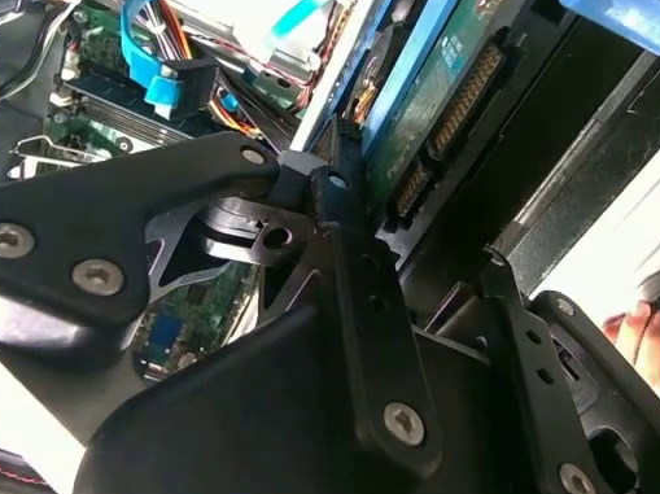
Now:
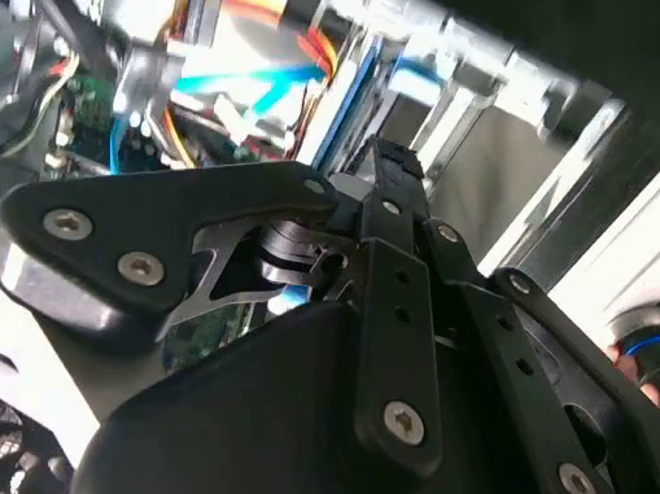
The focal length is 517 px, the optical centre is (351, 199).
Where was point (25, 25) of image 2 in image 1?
out of view
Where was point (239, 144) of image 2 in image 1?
[259, 71]
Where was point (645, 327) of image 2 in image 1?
out of view
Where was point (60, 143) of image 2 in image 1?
[66, 78]
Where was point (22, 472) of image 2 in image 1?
hidden
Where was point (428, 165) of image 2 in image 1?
hidden
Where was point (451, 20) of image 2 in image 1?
out of view
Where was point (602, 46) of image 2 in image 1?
out of view
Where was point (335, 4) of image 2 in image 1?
out of view
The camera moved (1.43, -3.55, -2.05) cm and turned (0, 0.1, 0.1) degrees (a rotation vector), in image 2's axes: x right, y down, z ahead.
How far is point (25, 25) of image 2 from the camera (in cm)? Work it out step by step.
Match in image 1: out of view, so can't triangulate
Depth ≈ 25.3 cm
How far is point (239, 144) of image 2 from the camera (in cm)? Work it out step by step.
Match in image 1: (259, 71)
Lens distortion: small
Corrected for the turn = (259, 71) rotated by (0, -0.1, -0.1) degrees = (258, 71)
Parallax in y = 71 - 144 = -73 px
Pixels from centre = 71 - 199 = -128 px
Depth = (focal length · move down - pixels from centre · move ahead) / parallax = (517 · (-3.55) - (-128) · (-2.05)) / (-73) = (-1835.35 - 262.4) / (-73) = -2097.75 / (-73) = 28.7 cm
